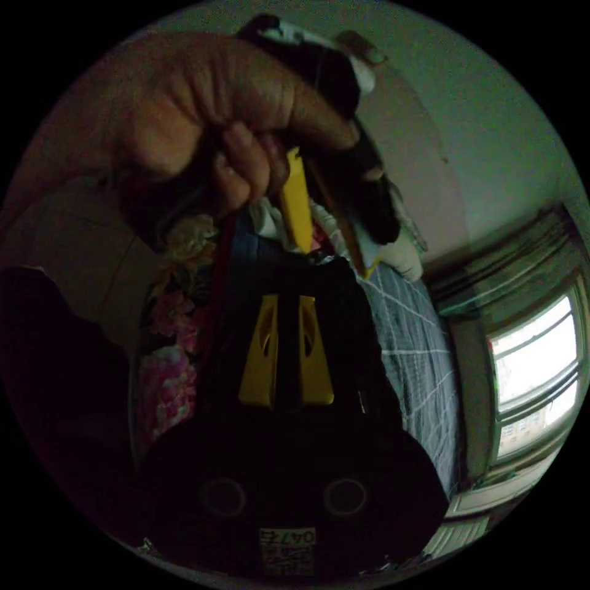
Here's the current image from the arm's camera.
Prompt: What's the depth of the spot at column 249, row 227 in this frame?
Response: Roughly 33.8 cm.

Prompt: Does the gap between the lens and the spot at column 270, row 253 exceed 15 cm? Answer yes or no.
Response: yes

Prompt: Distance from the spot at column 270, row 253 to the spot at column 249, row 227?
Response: Around 7.2 cm.

